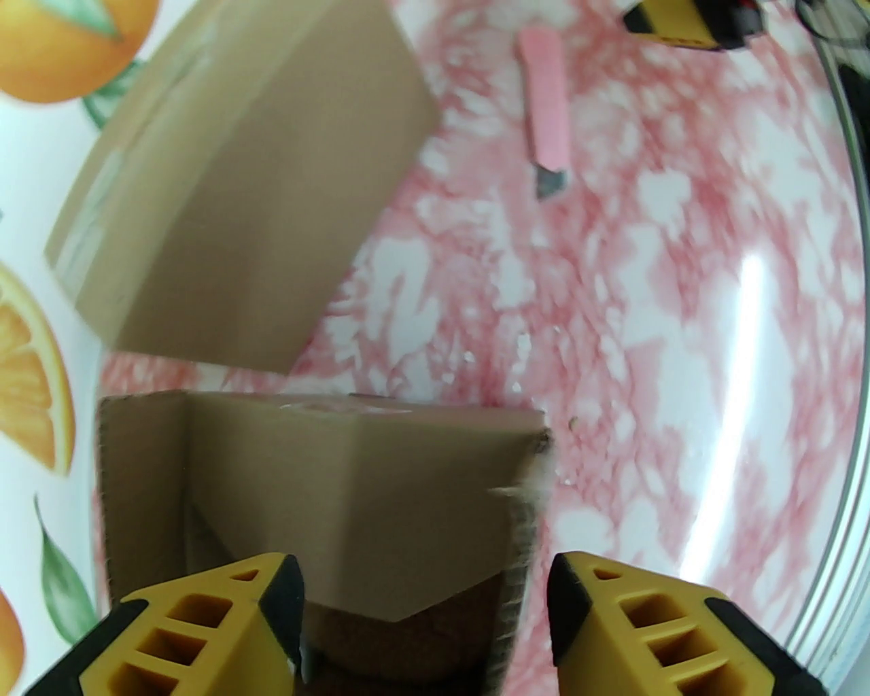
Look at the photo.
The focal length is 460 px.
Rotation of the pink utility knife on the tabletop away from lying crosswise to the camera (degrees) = 87
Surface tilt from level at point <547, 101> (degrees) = 0
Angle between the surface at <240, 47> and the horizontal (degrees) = 4
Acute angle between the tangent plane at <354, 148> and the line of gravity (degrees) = 0
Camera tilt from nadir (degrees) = 15
